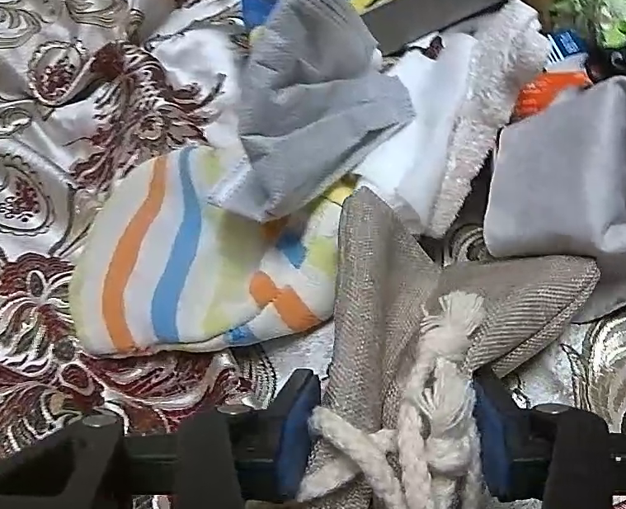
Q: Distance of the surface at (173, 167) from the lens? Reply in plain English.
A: It's 12.1 inches away.
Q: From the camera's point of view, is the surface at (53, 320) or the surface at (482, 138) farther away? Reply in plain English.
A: The surface at (53, 320).
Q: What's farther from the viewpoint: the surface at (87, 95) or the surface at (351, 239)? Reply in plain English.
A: the surface at (87, 95)
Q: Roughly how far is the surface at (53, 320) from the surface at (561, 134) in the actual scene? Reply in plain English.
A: Estimated: 8.9 inches.
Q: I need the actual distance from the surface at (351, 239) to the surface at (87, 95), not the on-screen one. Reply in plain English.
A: Around 14.2 inches.
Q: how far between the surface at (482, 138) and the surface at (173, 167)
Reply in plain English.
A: My estimate is 6.2 inches.
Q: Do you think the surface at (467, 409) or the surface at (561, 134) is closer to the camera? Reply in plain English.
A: The surface at (467, 409) is in front.
